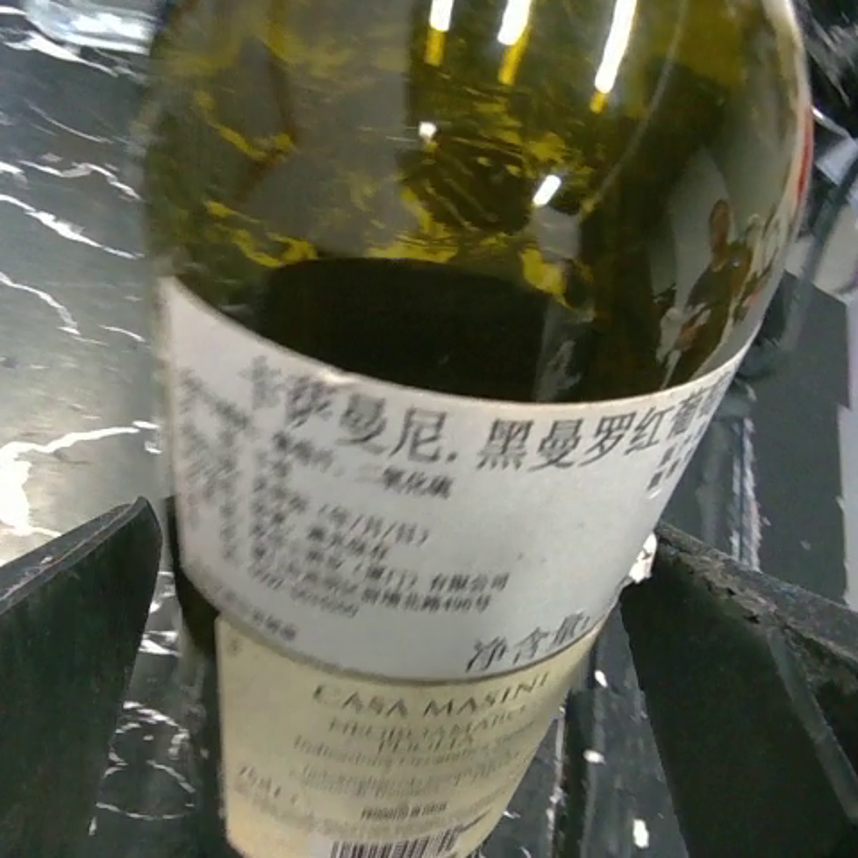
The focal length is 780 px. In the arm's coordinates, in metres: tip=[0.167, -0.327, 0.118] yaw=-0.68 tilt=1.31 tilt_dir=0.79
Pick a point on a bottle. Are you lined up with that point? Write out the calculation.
Bottle: at (472, 186)
Spot straight below the gripper: (381, 528)
Error right in the picture ~ -0.024 m (measured parallel to the ground, though from here the point appears right of the landing spot)
Error up in the picture ~ 0.004 m
Picture right, in the arm's axes = (cos(yaw), sin(yaw)) = (cos(-0.68), sin(-0.68)) = (0.778, -0.629)
Picture up, in the arm's axes = (-sin(yaw), cos(yaw)) = (0.629, 0.778)
Move = error right * picture right + error up * picture up = -0.024 * (0.778, -0.629) + 0.004 * (0.629, 0.778) = (-0.016, 0.018) m
Target = tip + move = (0.167, -0.327) + (-0.016, 0.018) = (0.151, -0.309) m
Length of the move = sqrt((-0.016)**2 + 0.018**2) = 0.024 m
Lined up (within 0.02 m)? 0.024 >= 0.02, so no
